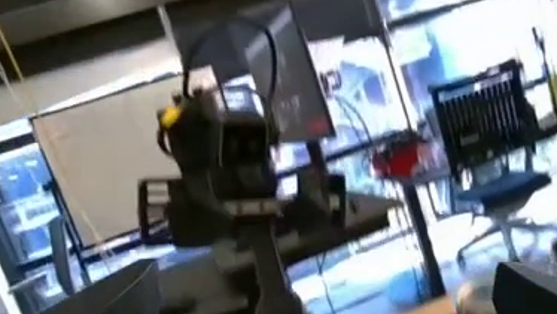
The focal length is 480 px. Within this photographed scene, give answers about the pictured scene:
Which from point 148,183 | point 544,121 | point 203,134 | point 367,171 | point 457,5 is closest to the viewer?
point 148,183

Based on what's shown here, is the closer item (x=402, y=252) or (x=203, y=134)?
(x=203, y=134)

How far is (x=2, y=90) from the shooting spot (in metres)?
3.557

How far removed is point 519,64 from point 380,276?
1706 mm

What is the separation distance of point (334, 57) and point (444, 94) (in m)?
1.430

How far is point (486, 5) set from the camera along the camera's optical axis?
3.745 meters

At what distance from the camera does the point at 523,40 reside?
146.95 inches

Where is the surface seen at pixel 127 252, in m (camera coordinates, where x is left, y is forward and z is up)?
(1.041, 3.327, -0.660)

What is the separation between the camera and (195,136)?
0.468 metres

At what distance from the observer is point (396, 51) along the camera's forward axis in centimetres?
368.3

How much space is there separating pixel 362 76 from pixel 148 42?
161.2 cm

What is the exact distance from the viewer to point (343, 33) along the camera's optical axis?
381.5cm

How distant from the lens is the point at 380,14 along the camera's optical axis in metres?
3.759

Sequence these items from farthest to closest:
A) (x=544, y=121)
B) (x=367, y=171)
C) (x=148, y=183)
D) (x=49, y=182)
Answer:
(x=49, y=182) → (x=367, y=171) → (x=544, y=121) → (x=148, y=183)

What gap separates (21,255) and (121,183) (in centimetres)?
92.6

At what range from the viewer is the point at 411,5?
3.768m

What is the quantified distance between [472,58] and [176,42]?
224.7 cm

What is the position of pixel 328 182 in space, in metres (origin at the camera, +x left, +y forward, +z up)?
(-0.045, 0.435, -0.023)

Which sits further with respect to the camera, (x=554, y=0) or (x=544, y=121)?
(x=554, y=0)

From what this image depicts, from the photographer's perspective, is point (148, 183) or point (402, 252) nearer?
point (148, 183)

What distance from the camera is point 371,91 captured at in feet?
11.917

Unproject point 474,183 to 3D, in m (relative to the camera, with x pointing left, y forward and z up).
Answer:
(-1.322, 3.210, -0.181)

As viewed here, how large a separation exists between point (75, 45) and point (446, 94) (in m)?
2.683
